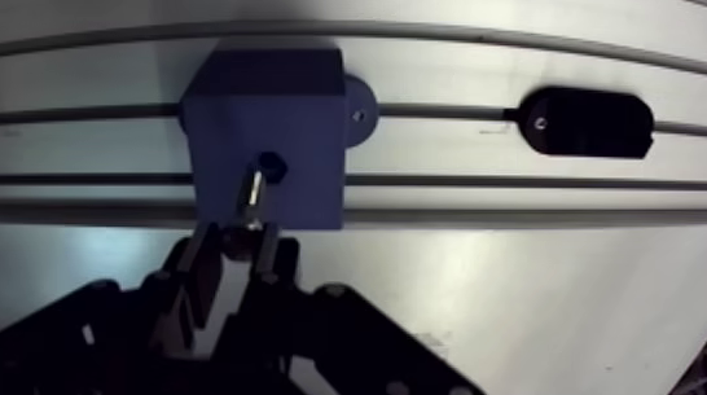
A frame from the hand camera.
Operator: Checking: how far is the spot at (680, 377) from my camera right now? (Unit: mm)
Robot: around 498mm
Operator: In this picture, how far from the camera is the spot at (247, 238)? (Unit: mm)
Robot: around 172mm
Operator: In this photo, does the spot at (347, 53) lie less than 500mm from the point the shot was taken from?
Robot: yes
Operator: Compare the spot at (518, 371) with the spot at (342, 276): which one is closer to the camera?
Robot: the spot at (342, 276)
Operator: If I'm looking through this camera, how far away is the spot at (492, 205)? (Unit: mm)
Robot: around 341mm
Operator: What's the as-the-crow-flies distance from the spot at (247, 238) to the spot at (492, 205)? (Unit: mm)
Robot: around 216mm
